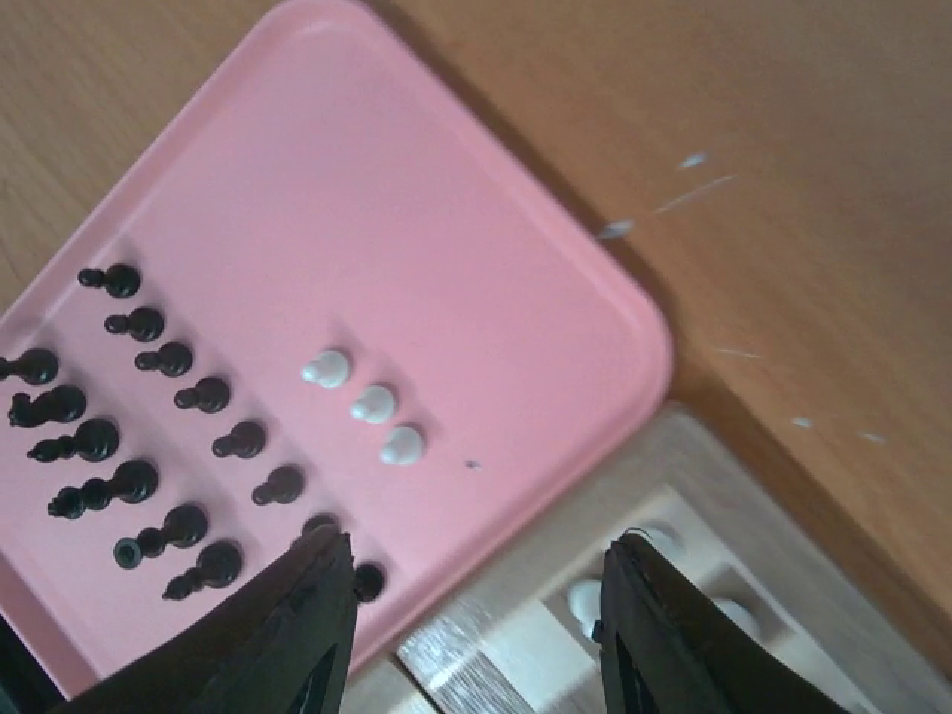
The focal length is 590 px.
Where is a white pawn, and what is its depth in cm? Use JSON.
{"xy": [329, 371], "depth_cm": 23.6}
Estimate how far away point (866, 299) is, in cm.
21.0
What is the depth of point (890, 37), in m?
0.21
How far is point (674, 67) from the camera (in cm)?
22.0
